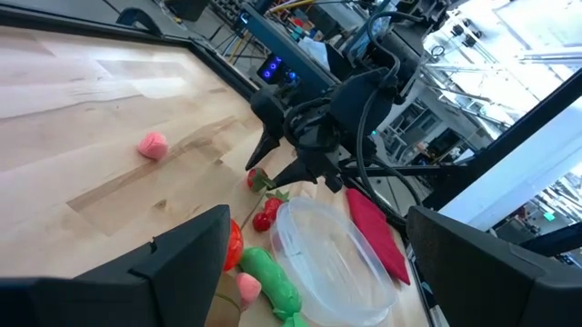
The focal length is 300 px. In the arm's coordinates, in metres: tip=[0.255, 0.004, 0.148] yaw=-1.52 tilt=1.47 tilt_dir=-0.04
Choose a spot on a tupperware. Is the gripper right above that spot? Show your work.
Tupperware: at (332, 259)
Where the gripper would land: below the picture
Error right in the picture ≈ 0.215 m
Error up in the picture ≈ 0.257 m
Picture right, in the arm's axes = (cos(yaw), sin(yaw)) = (cos(-1.52), sin(-1.52)) = (0.051, -0.999)
Picture up, in the arm's axes = (-sin(yaw), cos(yaw)) = (0.999, 0.051)
Move = error right × picture right + error up × picture up = 0.215 × (0.051, -0.999) + 0.257 × (0.999, 0.051) = (0.268, -0.202) m
Goal = tip + move = (0.255, 0.004) + (0.268, -0.202) = (0.523, -0.198) m
Distance to move = √(0.268² + (-0.202)²) = 0.336 m
Lined up (within 0.02 m)? 0.336 ≥ 0.02, so no
